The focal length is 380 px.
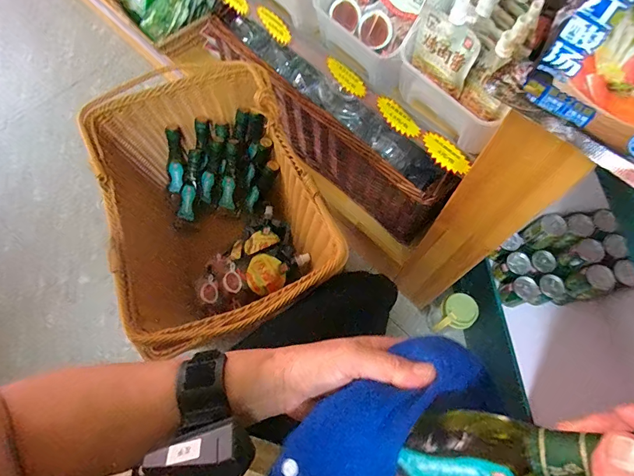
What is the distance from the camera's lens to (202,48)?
44.67 inches

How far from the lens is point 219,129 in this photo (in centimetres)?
77.2

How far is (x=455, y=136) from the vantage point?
1.813 feet

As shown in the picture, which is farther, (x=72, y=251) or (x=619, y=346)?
(x=72, y=251)

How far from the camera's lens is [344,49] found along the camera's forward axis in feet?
1.96

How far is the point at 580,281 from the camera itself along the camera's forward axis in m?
0.73

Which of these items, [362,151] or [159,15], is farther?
[159,15]

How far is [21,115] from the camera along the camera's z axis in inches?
49.42

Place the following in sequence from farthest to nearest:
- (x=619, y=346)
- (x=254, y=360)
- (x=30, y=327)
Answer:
1. (x=30, y=327)
2. (x=619, y=346)
3. (x=254, y=360)

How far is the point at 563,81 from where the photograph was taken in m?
0.30

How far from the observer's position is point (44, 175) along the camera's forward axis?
1181 millimetres

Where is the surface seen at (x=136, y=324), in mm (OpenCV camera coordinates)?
(-262, 124, 546)

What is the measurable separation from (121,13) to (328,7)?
0.80m

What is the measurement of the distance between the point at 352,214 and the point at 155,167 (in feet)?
1.56

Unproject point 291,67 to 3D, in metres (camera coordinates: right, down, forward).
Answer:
(-0.061, -0.399, 0.886)

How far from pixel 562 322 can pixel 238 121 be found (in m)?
0.79

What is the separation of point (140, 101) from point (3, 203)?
0.83m

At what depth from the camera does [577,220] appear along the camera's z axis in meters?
0.74

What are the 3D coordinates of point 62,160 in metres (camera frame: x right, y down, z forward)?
(-0.801, -0.245, 1.188)

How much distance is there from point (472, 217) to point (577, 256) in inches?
12.57

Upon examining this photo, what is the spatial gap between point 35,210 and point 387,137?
1074mm

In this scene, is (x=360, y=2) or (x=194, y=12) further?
(x=194, y=12)

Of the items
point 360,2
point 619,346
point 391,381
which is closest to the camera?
point 391,381
